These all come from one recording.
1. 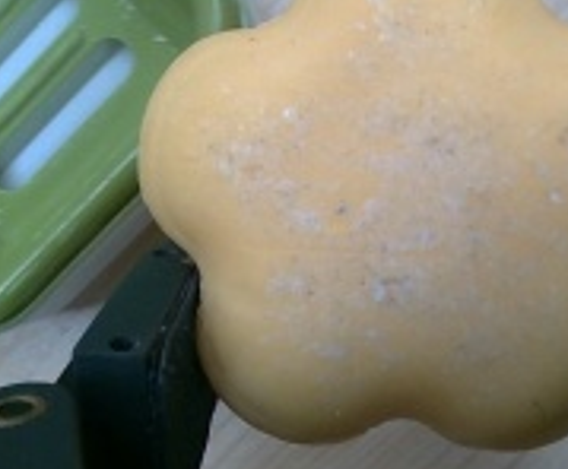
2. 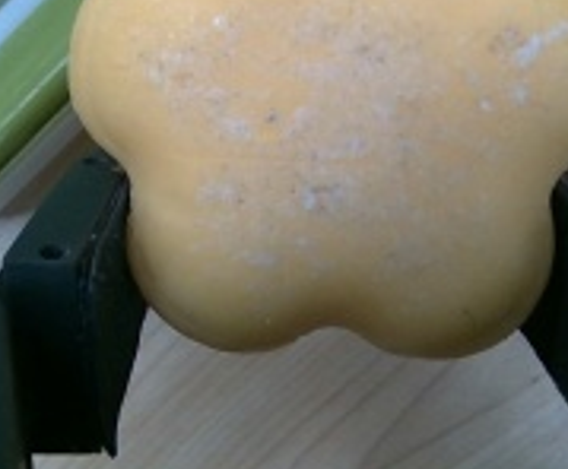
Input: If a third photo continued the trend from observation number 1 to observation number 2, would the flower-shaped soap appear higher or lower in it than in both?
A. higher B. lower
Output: A.
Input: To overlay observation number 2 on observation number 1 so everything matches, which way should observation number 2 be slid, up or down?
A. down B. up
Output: A.
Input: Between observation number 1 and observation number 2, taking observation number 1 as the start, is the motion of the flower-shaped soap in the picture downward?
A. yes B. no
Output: B.
